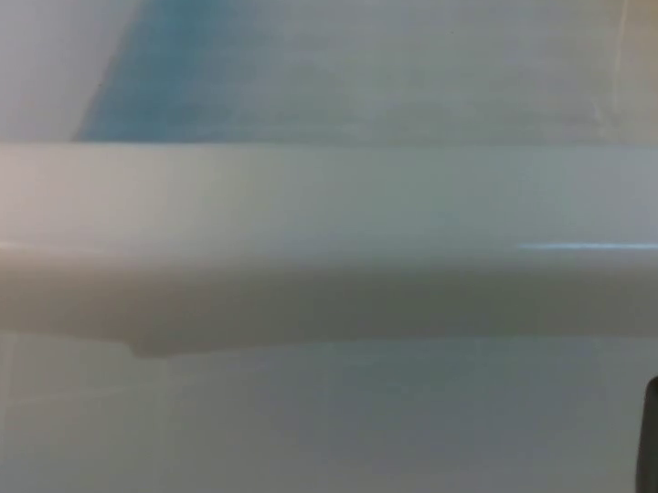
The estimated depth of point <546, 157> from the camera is 13.8 centimetres.
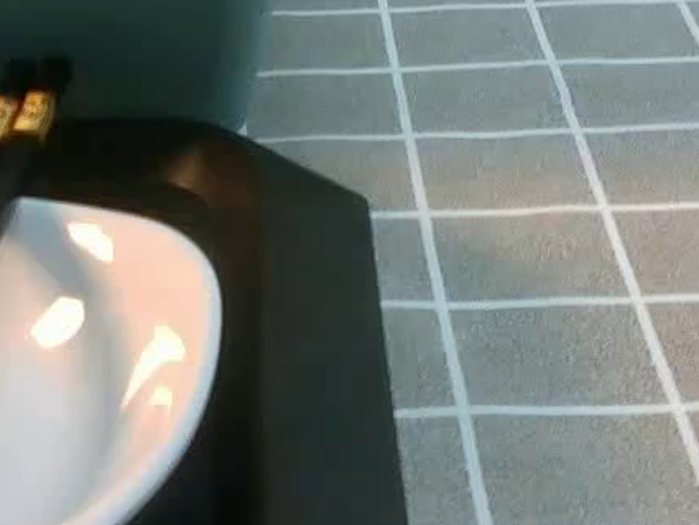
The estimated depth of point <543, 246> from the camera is 38.9 centimetres.
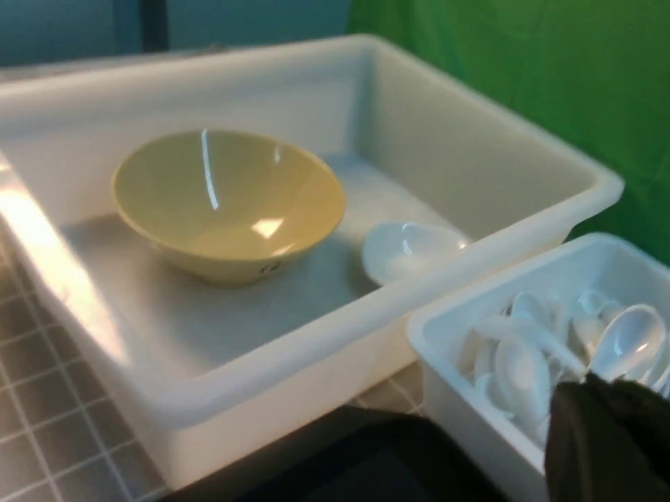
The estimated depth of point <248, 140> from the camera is 72.1 centimetres.
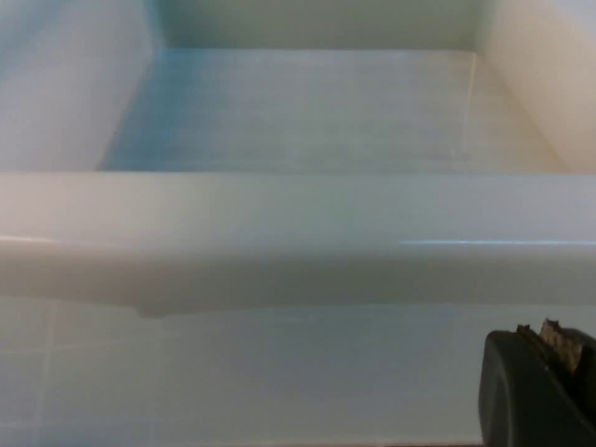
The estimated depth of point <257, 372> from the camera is 18.3 centimetres.
